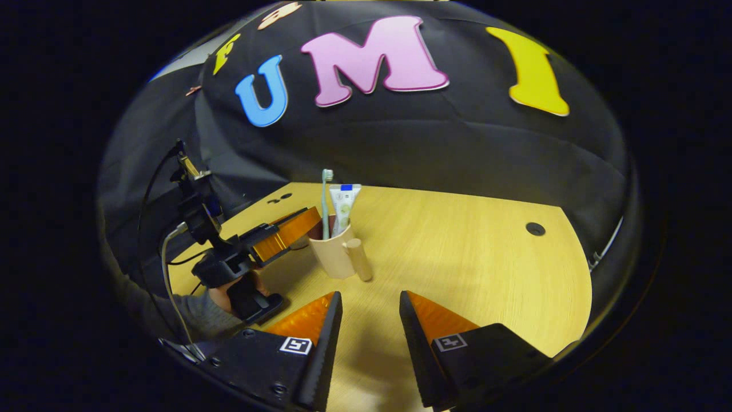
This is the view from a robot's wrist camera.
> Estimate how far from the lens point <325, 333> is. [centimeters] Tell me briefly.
The z-distance from the camera to point <325, 333> is 8.5 cm.
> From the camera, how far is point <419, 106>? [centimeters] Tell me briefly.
Point <419, 106> lies at roughly 35.3 cm from the camera.
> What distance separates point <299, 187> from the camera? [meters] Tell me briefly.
The camera sees point <299, 187> at a depth of 0.776 m.
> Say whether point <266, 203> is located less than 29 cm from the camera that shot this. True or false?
False
